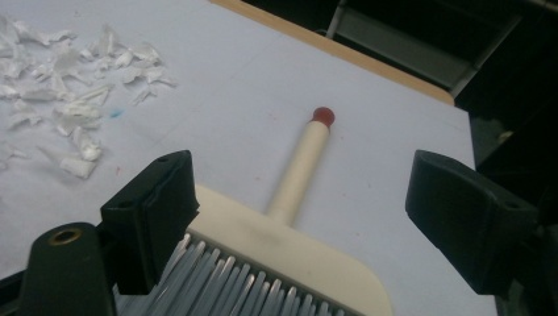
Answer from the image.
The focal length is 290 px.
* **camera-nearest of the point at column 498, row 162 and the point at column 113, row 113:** The point at column 113, row 113.
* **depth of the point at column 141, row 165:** 210 millimeters.
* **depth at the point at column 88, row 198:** 184 millimeters.
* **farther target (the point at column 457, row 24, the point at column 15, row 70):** The point at column 457, row 24.
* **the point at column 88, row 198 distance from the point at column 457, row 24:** 1682 millimeters.
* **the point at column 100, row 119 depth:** 229 millimeters.
